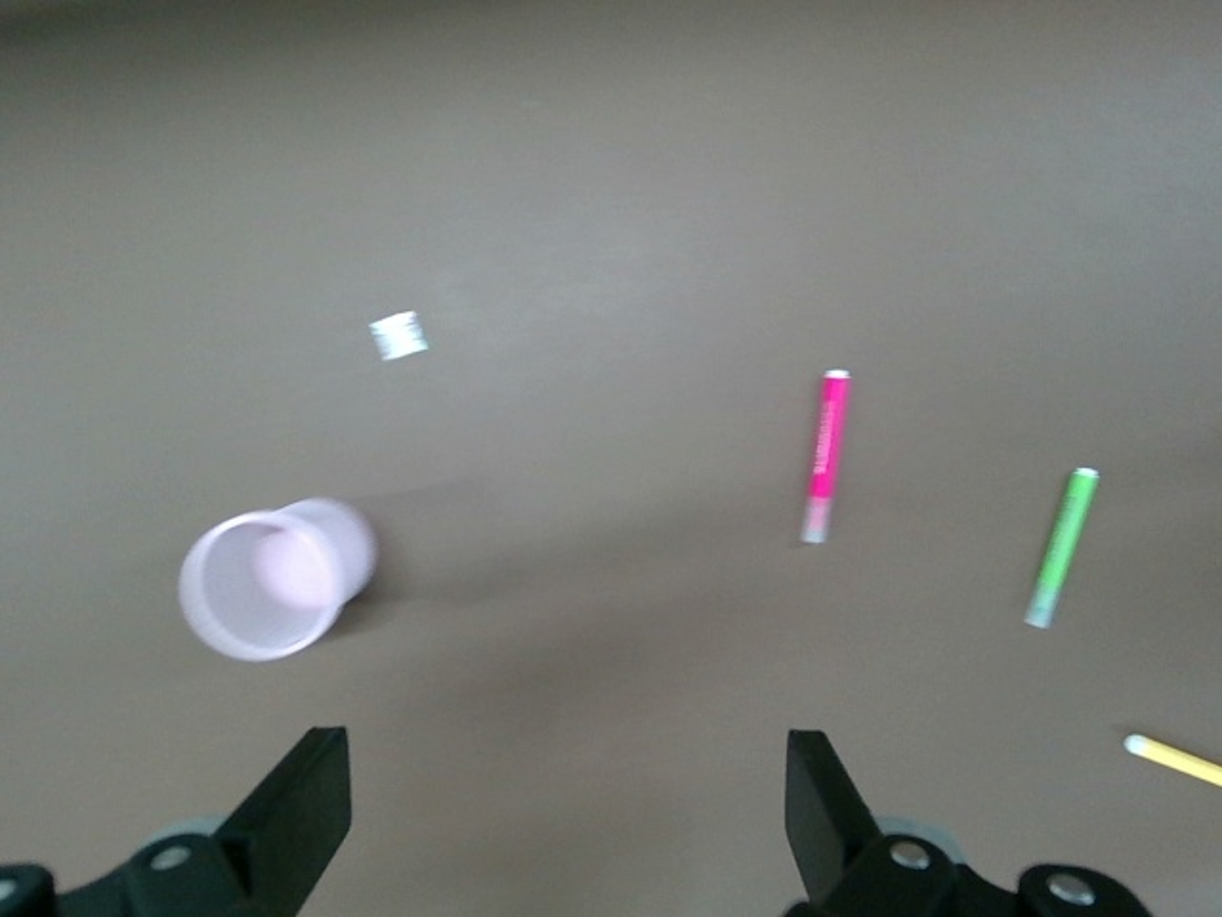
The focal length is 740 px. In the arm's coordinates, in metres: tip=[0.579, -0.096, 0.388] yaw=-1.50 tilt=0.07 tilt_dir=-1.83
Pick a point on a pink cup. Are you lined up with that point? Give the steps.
Pink cup: at (277, 579)
Where the gripper would land: (567, 493)
Gap right in the image ≈ -0.208 m
Gap up in the image ≈ -0.053 m
Image right, in the arm's axes = (cos(yaw), sin(yaw)) = (cos(-1.50), sin(-1.50)) = (0.071, -0.997)
Image up, in the arm's axes = (-sin(yaw), cos(yaw)) = (0.997, 0.071)
Move = gap right * image right + gap up * image up = -0.208 * (0.071, -0.997) + (-0.053) * (0.997, 0.071) = (-0.068, 0.204) m
New position = tip + move = (0.579, -0.096) + (-0.068, 0.204) = (0.511, 0.108) m
Distance to move = sqrt((-0.068)^2 + 0.204^2) = 0.215 m
Lined up (within 0.02 m)? 0.215 >= 0.02, so no
